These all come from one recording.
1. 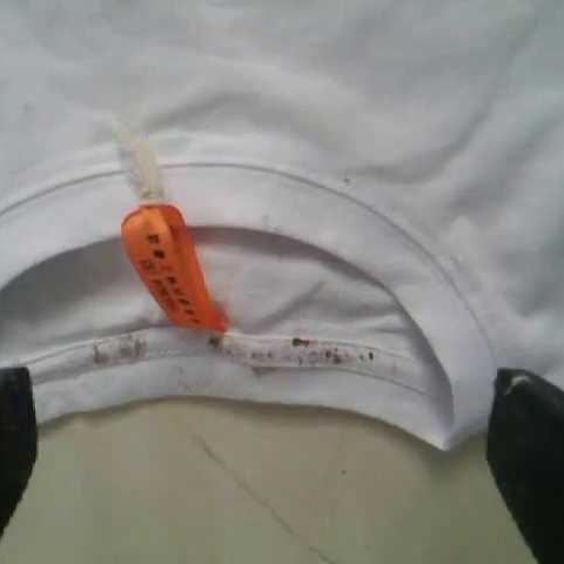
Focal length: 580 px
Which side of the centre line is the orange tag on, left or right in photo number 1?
left
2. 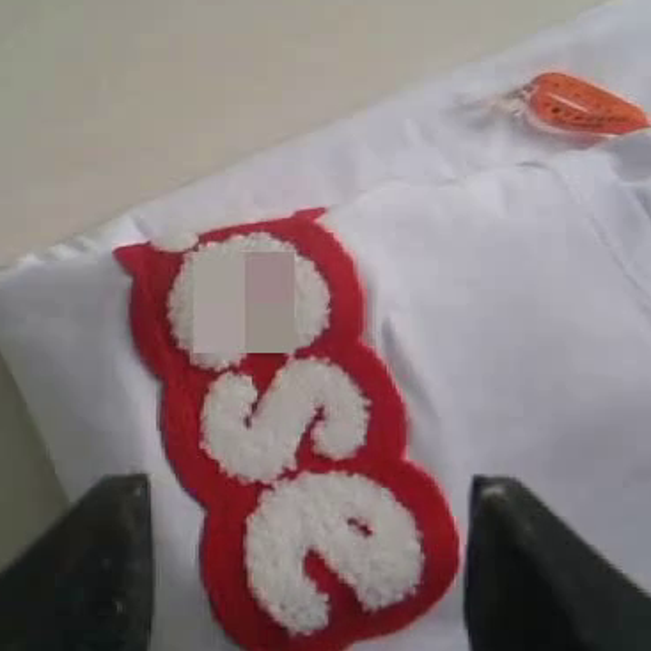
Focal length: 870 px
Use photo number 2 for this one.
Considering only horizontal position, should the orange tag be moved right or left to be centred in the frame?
left
